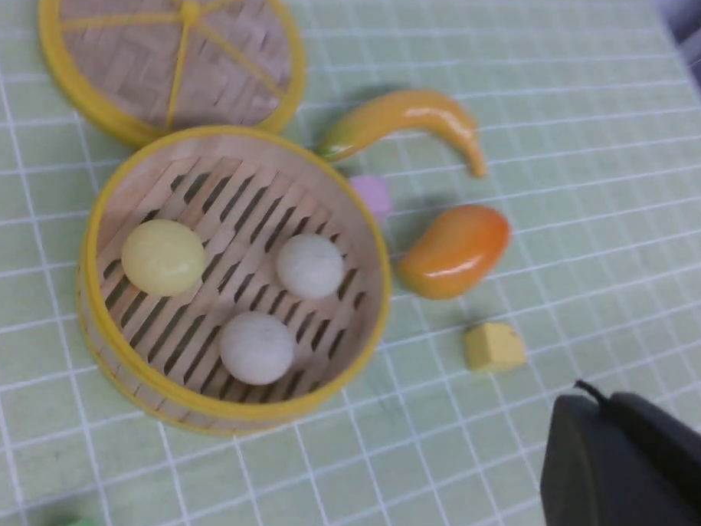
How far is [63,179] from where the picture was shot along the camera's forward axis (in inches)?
21.26

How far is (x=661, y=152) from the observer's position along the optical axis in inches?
35.05

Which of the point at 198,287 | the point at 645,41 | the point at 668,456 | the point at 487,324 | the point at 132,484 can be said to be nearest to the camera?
the point at 668,456

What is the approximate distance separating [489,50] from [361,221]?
1.268 ft

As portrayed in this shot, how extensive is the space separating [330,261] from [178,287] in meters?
0.117

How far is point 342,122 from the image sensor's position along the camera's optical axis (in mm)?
654

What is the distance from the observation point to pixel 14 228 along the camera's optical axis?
50.8 centimetres

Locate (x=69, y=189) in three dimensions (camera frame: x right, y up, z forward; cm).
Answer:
(-22.0, 5.7, 53.8)

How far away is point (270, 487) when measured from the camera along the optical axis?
19.91 inches

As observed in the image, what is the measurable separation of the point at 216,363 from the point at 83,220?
0.154 m

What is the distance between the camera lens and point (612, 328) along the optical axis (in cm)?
72.1

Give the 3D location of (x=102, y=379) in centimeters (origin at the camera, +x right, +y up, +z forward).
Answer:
(-17.7, -8.3, 48.9)

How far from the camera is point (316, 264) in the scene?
0.527 meters

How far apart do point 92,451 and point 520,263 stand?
44.3 centimetres

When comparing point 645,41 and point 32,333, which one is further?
point 645,41

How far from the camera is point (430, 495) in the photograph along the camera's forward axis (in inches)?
21.90

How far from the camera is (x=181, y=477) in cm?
48.3

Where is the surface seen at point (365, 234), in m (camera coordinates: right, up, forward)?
(0.012, 0.023, 0.553)

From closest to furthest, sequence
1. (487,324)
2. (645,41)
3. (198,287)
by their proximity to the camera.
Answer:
1. (198,287)
2. (487,324)
3. (645,41)

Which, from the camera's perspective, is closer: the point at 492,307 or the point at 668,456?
the point at 668,456

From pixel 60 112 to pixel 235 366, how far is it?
264 millimetres

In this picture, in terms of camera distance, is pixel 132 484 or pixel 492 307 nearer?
pixel 132 484

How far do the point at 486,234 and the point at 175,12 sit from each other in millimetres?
342
